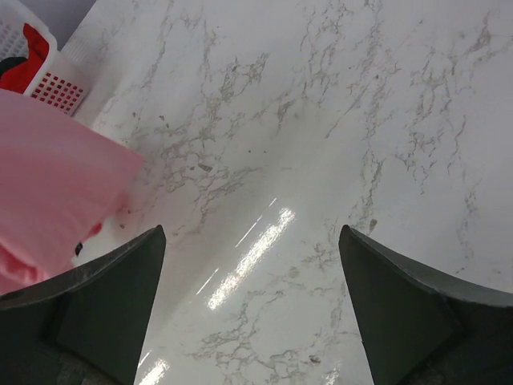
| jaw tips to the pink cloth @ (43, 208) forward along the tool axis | 10.2cm |
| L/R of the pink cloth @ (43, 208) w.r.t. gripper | Left |
